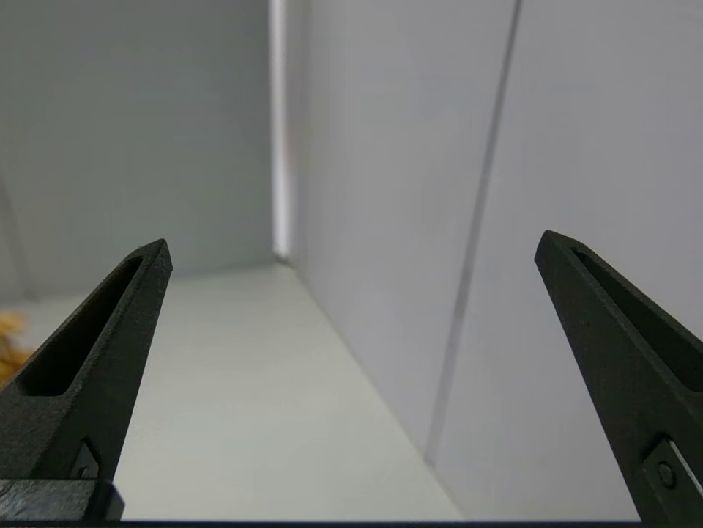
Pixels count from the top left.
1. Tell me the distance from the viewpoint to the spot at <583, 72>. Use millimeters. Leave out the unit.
273
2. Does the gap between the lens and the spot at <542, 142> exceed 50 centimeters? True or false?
false
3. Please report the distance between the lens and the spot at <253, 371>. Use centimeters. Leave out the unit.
60
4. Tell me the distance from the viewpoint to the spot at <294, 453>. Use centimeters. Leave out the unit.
48
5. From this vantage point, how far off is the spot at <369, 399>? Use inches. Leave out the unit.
22
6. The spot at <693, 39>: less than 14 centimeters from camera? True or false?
false
